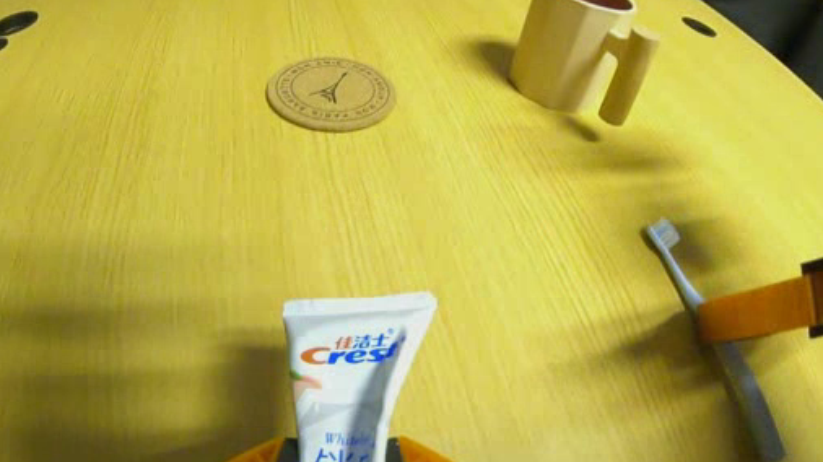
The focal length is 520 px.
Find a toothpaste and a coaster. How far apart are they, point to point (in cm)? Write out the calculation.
Toothpaste: pixel (348, 418), depth ≈ 13.0 cm
Coaster: pixel (330, 95), depth ≈ 35.4 cm
Gap in the image plane ≈ 16.1 cm
Depth gap = 35.4 − 13.0 = 22.4 cm
Straight-line distance = √(gap in the image plane² + depth gap²) = √(16.1² + 22.4²) = 27.6 cm
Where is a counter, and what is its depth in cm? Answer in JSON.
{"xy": [88, 239], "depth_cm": 26.2}
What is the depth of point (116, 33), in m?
0.40
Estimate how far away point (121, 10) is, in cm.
43.0
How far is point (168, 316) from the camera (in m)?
0.24
